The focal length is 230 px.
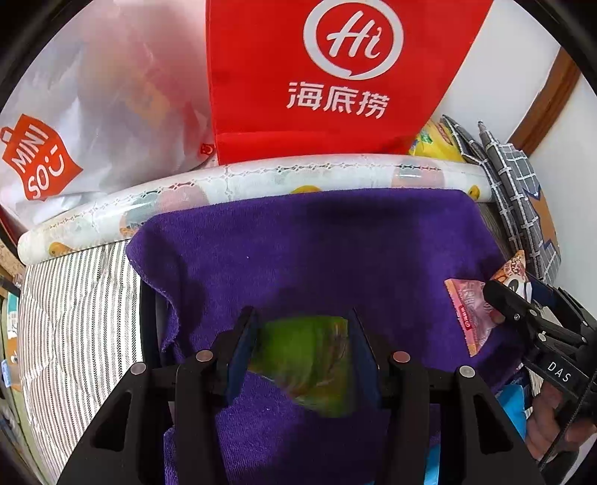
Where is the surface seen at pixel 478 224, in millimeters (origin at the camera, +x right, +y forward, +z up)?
(207, 213, 34)

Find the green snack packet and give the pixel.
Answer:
(313, 362)

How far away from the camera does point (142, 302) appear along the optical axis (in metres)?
0.12

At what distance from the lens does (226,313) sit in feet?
0.50

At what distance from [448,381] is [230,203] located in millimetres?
168

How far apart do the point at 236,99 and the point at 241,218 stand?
0.10 metres

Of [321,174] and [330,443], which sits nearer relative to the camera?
[330,443]

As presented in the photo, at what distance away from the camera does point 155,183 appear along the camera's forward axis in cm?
14.8

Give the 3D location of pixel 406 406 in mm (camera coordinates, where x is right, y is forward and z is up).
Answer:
(29, 50, -43)

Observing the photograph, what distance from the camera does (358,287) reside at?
0.18 meters

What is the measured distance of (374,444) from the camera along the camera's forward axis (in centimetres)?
11.7

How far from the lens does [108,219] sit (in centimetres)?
13.6

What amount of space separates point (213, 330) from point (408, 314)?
0.499 ft

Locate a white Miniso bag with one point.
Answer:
(74, 131)

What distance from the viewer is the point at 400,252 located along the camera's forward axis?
0.20 m

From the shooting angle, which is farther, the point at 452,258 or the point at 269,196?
the point at 452,258

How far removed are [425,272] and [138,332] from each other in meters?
0.25

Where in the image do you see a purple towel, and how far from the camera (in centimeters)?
(335, 243), 19.2 centimeters

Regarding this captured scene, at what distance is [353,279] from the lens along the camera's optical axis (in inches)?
7.11

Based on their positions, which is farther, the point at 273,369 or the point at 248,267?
the point at 248,267
